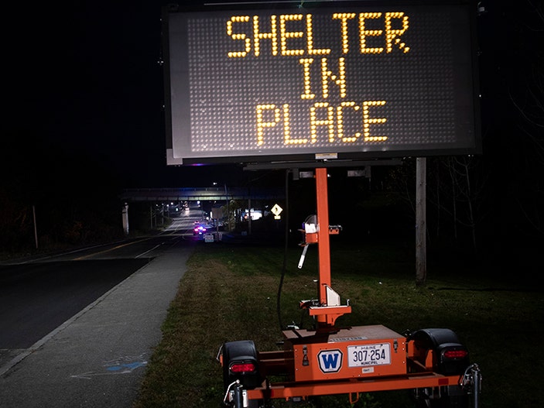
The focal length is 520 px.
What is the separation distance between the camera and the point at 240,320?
975 cm

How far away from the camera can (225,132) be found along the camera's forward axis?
4617 millimetres

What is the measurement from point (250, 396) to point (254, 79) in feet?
8.74

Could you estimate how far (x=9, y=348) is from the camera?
8.55 metres

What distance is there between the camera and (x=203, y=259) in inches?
1010

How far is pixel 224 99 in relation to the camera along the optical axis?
15.2 ft

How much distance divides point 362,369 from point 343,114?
2.20 meters

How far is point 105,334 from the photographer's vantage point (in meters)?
9.34

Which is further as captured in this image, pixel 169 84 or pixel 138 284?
pixel 138 284

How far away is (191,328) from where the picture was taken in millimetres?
9204

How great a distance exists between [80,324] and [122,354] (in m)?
2.91

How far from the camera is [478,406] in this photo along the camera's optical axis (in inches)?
174

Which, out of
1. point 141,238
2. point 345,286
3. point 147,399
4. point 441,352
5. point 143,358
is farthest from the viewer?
point 141,238

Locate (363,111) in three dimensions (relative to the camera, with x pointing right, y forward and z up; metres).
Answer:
(0.82, 4.76, 0.84)

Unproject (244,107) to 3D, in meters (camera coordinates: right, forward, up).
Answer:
(-0.24, 4.64, 0.87)

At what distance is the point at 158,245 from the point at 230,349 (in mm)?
43292

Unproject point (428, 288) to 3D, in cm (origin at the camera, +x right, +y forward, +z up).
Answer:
(411, 1414, -221)

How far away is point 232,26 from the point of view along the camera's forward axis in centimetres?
464

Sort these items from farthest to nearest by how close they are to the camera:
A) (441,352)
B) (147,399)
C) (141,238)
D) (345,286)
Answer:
(141,238) → (345,286) → (147,399) → (441,352)

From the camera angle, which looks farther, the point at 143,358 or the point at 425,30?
the point at 143,358

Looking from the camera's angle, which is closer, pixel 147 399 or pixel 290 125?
pixel 290 125

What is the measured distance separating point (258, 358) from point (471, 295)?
9958 millimetres

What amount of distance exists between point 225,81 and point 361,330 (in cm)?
261
